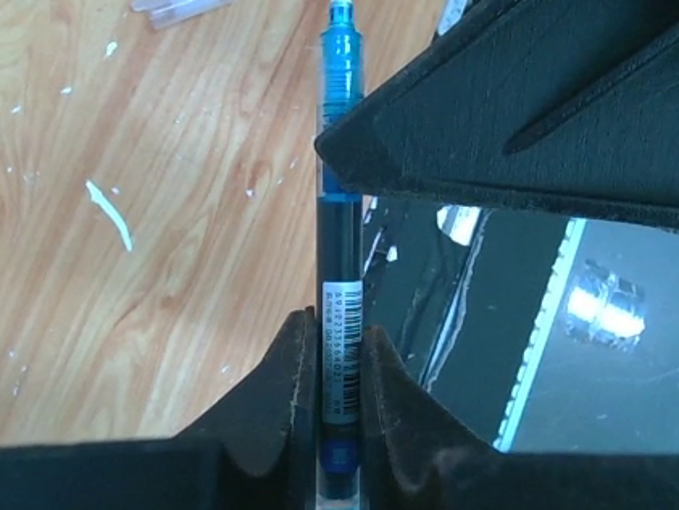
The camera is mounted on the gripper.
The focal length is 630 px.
the spot at 265,297 camera distance (centimeters): 29.8
measured depth of the spot at 216,346 (centimeters): 29.0
the spot at 166,373 camera range (centimeters): 28.2
